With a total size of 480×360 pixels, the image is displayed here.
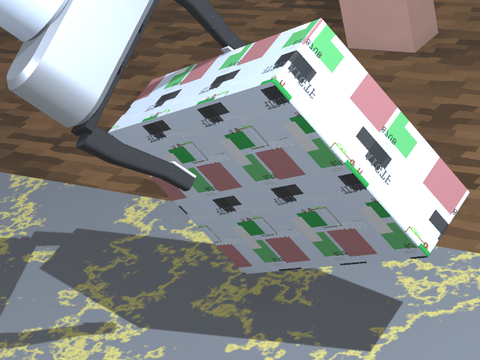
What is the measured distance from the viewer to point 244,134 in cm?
87.0

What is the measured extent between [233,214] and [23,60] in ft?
0.723

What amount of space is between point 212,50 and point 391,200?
8.613 ft

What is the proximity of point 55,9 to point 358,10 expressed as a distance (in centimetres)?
239.3

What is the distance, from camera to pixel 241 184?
92.7cm

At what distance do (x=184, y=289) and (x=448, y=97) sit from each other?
1879 mm

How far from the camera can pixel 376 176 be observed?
837mm

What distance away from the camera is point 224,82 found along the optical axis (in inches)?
34.31

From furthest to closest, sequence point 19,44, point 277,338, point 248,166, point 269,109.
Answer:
point 19,44 → point 277,338 → point 248,166 → point 269,109

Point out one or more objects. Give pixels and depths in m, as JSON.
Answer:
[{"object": "box", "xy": [295, 156], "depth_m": 0.853}]

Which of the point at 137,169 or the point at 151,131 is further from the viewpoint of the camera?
the point at 151,131

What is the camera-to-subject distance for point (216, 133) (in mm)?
892

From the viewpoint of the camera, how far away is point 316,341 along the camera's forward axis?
3.188ft

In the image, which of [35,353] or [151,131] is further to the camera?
[35,353]

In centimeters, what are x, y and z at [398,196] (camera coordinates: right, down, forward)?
(10.4, 1.1, 84.5)

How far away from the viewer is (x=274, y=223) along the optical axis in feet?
3.095

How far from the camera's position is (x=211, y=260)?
1.112 metres

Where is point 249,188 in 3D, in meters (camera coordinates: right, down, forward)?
(0.007, 0.006, 0.925)
